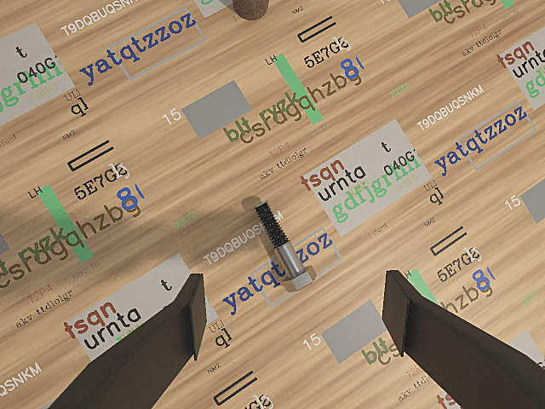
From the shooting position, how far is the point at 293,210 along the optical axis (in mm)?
233

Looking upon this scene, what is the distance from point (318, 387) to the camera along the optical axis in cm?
22.7

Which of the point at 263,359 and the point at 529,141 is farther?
the point at 529,141

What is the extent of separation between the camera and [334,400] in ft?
0.746

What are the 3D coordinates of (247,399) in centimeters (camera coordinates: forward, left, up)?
(22.2, 1.6, -12.3)

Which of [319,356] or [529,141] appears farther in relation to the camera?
[529,141]

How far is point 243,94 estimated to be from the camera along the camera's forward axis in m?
0.235

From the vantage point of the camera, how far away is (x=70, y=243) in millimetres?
217

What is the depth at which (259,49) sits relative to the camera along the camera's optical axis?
238mm

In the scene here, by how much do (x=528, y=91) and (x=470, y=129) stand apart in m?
0.055

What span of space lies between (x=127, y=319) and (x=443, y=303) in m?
0.207

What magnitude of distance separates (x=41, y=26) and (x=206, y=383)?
24.8 cm

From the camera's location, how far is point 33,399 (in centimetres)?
20.9

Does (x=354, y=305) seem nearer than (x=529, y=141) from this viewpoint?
Yes

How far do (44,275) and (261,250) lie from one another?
0.133 m

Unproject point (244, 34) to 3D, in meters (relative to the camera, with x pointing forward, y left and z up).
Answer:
(0.237, 0.019, 0.115)

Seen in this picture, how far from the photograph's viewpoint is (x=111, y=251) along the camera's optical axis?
21.9cm
